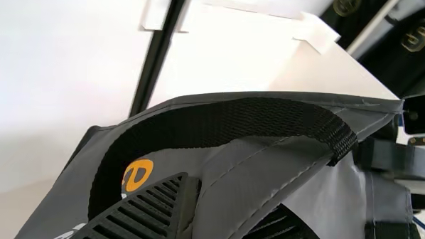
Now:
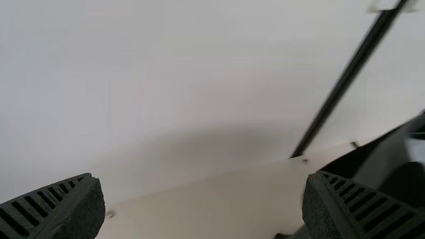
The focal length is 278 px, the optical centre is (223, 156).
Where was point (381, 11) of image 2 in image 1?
[152, 30]
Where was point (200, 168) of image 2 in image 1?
[4, 181]
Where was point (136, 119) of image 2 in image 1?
out of view
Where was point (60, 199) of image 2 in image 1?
on the gripper
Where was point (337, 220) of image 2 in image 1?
on the gripper
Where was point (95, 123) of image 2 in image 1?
out of view
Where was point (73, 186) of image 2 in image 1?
on the gripper
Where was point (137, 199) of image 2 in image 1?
out of view
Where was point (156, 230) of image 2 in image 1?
out of view
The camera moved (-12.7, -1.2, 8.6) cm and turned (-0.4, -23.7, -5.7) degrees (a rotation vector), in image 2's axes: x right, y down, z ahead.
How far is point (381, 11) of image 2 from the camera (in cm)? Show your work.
Same point in image 1: (152, 30)
Lens distortion: small
Without the rotation = (152, 30) rotated by (0.4, 23.7, 5.7) degrees = (282, 28)
Shift in x = 282 − 381 = -99 px
Pixels from centre = 282 − 223 = 59 px
Depth = (focal length × move right − pixels from centre × move ahead) ÷ shift = (278 × (-12.7) − 59 × 8.6) ÷ (-99) = (-3530.6 − 507.4) ÷ (-99) = -4038 ÷ (-99) = 40.8 cm
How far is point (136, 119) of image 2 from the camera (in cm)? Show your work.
Same point in image 1: out of view, so can't triangulate
Estimated depth ≈ 38.9 cm
